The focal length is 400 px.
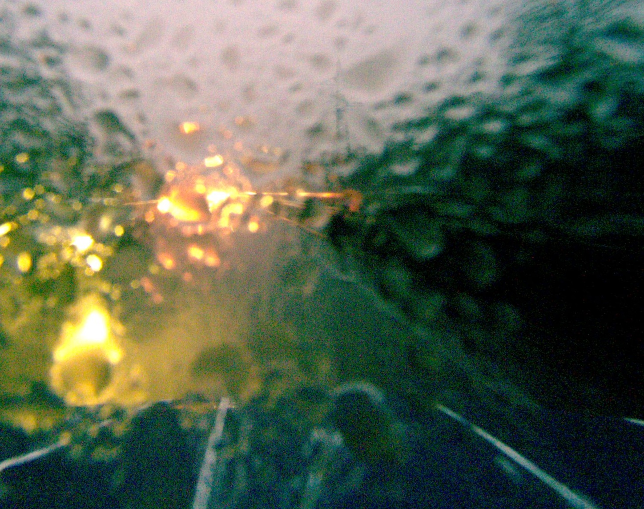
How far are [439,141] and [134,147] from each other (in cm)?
5224

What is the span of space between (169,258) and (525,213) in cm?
494

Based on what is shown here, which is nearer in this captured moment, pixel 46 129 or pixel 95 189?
pixel 46 129

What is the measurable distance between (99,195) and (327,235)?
63.4 m

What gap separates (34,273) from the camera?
6.86 m

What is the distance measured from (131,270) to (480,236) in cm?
675

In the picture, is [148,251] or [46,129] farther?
[46,129]

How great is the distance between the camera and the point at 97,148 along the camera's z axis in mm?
67336

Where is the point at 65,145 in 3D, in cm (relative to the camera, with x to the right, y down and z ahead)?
(-2612, -1078, 3558)

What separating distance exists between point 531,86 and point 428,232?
4410cm

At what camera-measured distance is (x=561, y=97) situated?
39.5 metres

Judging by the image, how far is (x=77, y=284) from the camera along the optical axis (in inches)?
276

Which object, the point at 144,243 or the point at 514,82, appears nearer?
the point at 144,243

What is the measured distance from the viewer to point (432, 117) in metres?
68.4

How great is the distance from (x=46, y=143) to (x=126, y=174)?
128 ft

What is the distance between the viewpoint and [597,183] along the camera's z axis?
44.1 meters

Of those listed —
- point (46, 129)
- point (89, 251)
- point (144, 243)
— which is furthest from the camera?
point (46, 129)

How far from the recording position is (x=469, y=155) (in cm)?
5413

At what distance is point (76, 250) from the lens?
23.6 feet

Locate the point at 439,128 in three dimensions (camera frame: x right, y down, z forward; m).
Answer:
(18.15, -20.76, 70.35)

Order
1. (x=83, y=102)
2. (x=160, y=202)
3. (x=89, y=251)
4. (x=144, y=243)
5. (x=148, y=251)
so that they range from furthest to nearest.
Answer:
(x=160, y=202) → (x=83, y=102) → (x=144, y=243) → (x=148, y=251) → (x=89, y=251)

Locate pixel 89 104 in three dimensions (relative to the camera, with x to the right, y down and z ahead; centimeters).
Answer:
(-2354, -1500, 3543)

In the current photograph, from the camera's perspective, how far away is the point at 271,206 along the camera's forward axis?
30.2m
